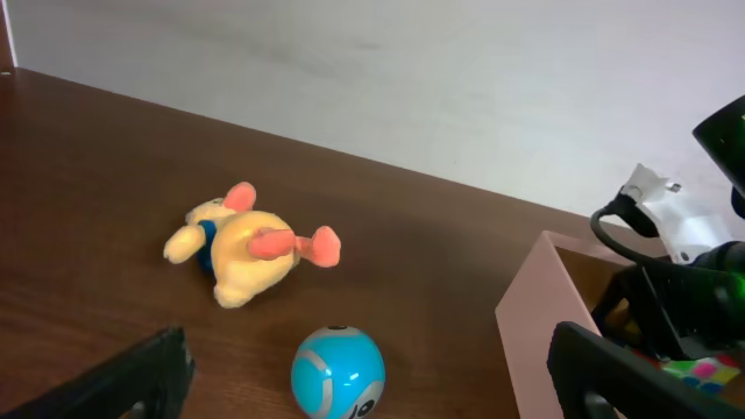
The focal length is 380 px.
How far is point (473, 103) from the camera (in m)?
0.567
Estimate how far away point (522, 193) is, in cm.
63.9
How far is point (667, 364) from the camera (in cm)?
26.9
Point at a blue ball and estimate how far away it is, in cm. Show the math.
Location: (338, 364)
Opposite edges: (291, 372), (384, 372)
Span in the image = 384 - 291 = 93 px
Real span: about 5.6 cm
Distance = focal length * real span / span in the image = 380 * 5.6 / 93 = 22.9 cm
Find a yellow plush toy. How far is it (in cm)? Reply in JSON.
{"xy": [247, 246], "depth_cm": 25.6}
